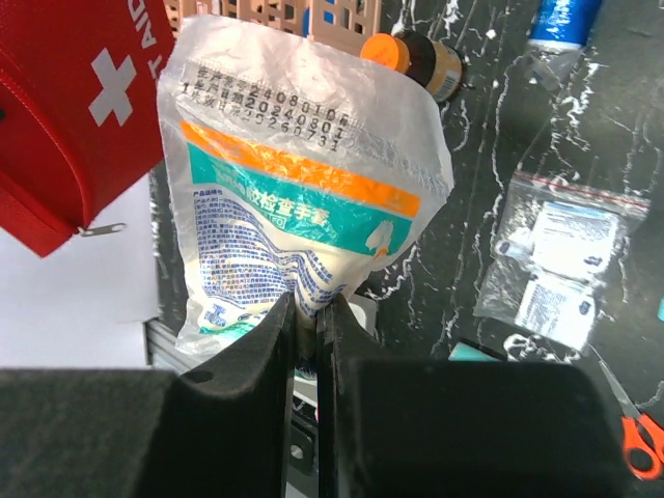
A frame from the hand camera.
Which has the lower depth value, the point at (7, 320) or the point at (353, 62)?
The point at (353, 62).
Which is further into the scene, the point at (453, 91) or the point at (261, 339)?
The point at (453, 91).
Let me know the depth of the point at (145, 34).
7.5 inches.
